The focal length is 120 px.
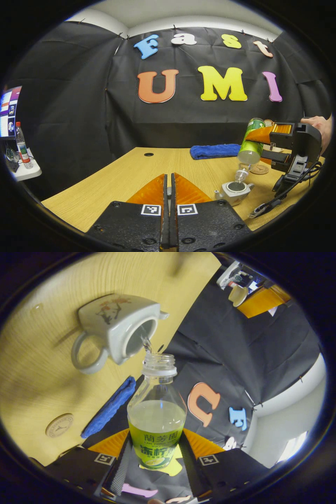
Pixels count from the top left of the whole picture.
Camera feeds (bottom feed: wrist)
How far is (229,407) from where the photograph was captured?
75.6cm

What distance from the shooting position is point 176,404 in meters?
0.10

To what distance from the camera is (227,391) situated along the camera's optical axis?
2.616ft

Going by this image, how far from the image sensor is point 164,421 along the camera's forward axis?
3.55 inches

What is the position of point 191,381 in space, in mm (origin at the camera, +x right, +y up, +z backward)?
(155, -27, -742)

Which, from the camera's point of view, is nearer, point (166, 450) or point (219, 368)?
point (166, 450)

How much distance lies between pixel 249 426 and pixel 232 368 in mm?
616

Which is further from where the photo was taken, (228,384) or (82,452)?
(228,384)

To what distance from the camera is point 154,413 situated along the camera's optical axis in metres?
0.09

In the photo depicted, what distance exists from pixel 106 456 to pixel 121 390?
12.41 inches

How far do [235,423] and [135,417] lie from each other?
90.9cm

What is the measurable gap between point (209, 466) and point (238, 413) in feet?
3.02

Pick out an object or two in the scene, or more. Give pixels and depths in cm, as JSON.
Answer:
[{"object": "green label", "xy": [157, 444], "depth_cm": 9.4}]

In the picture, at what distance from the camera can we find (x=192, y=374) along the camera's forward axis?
2.508ft

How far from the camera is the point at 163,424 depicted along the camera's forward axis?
0.293ft

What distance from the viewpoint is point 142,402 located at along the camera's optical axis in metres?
0.10

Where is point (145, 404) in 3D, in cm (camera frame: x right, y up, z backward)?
(-1.8, -2.5, -9.3)

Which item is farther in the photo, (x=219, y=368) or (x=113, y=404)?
(x=219, y=368)
